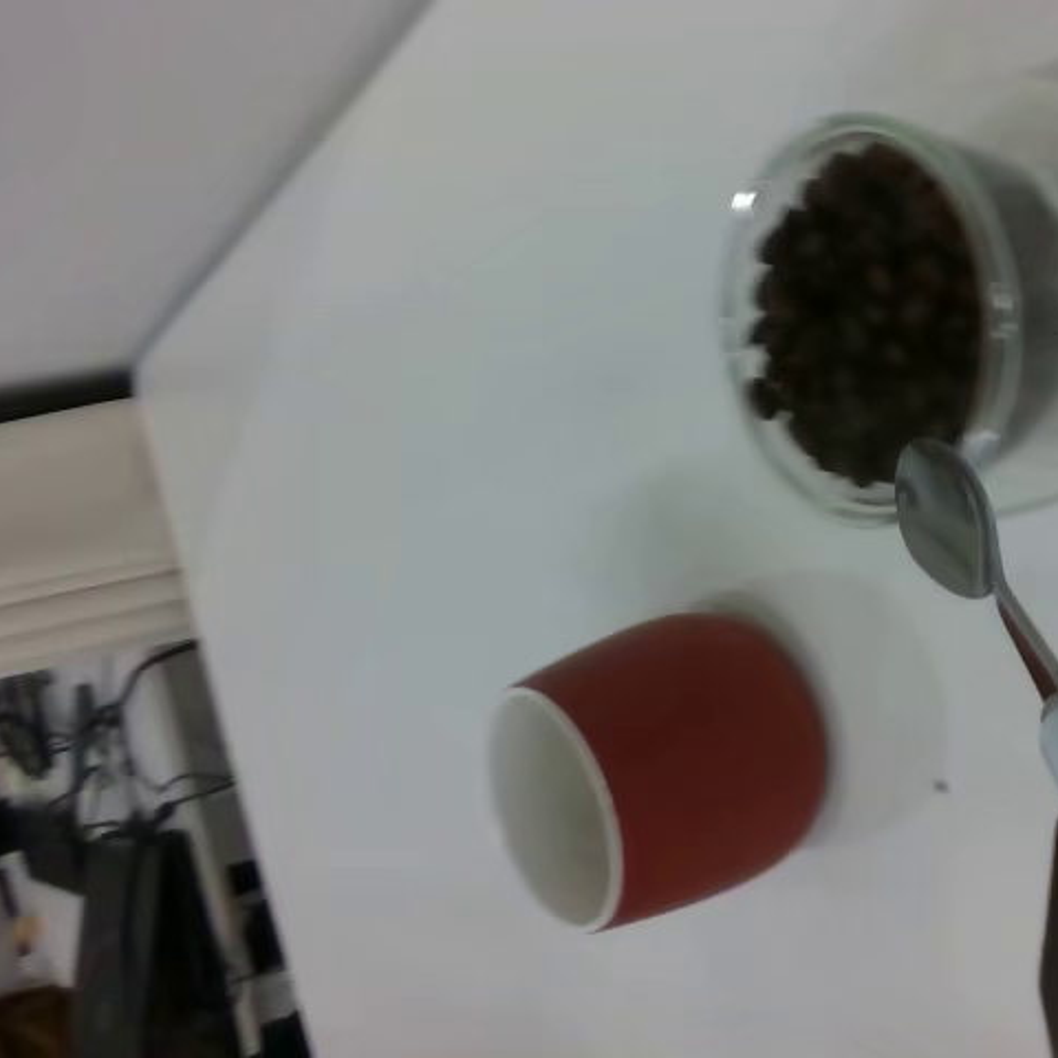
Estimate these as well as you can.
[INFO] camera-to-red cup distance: 40 centimeters.
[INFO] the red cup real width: 11 centimeters.
